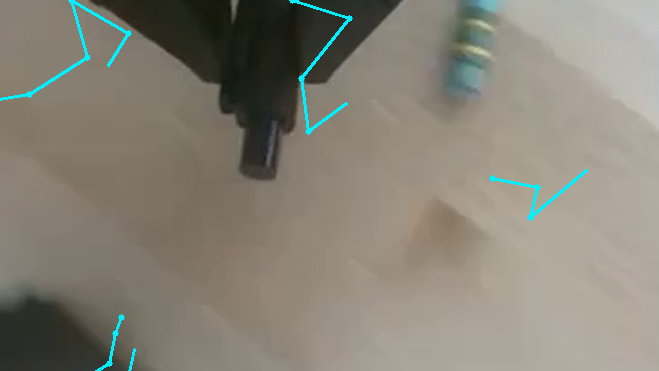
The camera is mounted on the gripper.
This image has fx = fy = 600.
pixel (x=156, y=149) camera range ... 4.8 inches
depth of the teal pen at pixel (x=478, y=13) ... 5.4 inches
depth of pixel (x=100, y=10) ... 5.0 inches
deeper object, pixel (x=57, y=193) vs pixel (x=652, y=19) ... pixel (x=652, y=19)
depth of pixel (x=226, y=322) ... 4.7 inches
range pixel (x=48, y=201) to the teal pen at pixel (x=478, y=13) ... 4.0 inches
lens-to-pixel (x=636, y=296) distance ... 5.2 inches
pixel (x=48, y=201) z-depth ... 4.6 inches
